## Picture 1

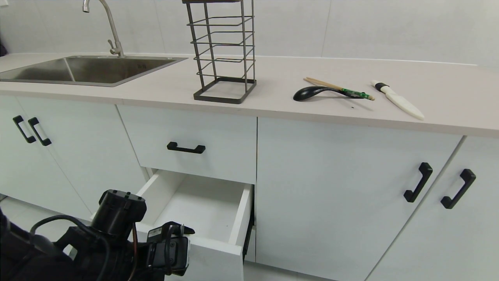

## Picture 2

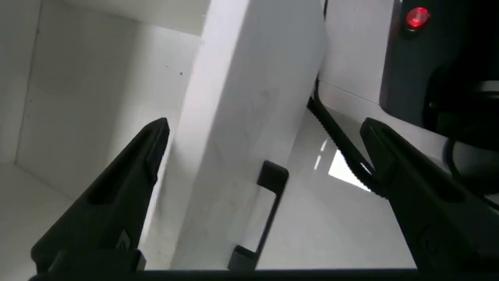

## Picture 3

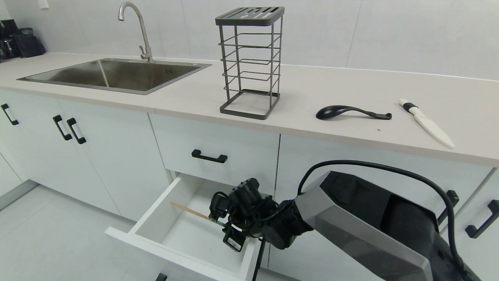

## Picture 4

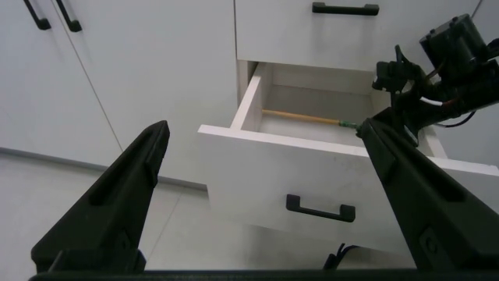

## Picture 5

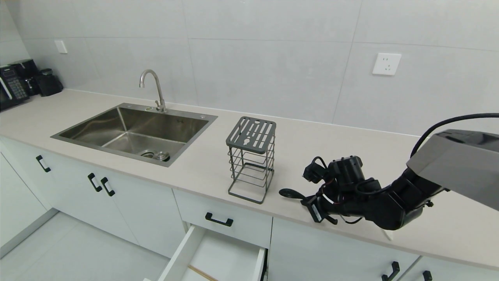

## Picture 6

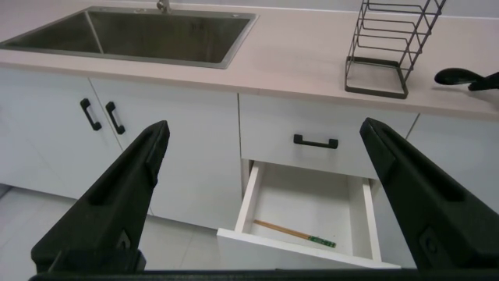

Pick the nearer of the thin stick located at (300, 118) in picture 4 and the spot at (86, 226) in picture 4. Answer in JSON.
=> {"answer": "spot at (86, 226) in picture 4"}
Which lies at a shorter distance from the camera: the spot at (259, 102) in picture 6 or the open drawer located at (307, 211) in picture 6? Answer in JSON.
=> {"answer": "spot at (259, 102) in picture 6"}
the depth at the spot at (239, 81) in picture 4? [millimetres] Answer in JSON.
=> {"answer_mm": 549}
